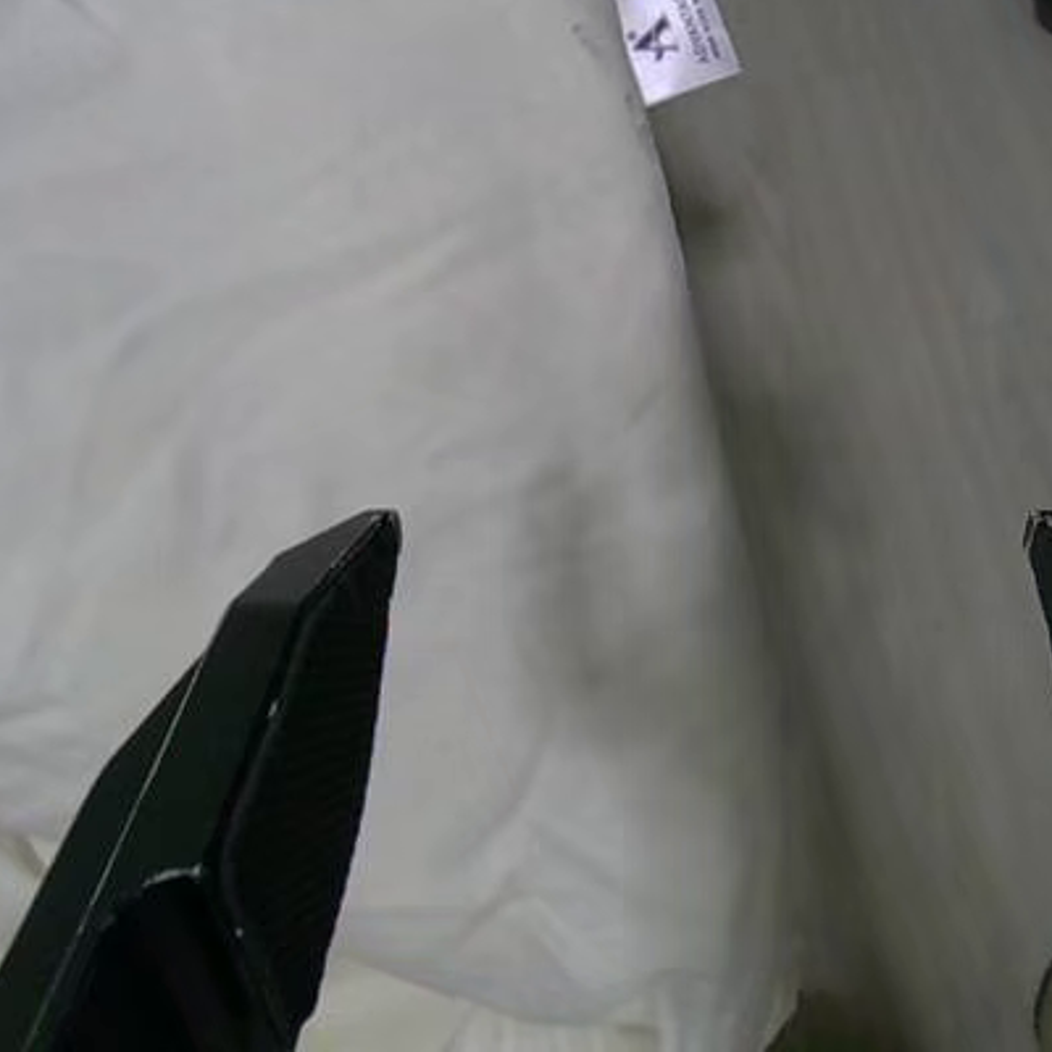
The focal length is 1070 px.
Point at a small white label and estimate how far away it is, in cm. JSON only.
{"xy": [677, 32], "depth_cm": 29.0}
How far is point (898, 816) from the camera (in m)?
0.687
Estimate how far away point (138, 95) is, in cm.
27.7
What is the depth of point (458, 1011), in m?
0.254
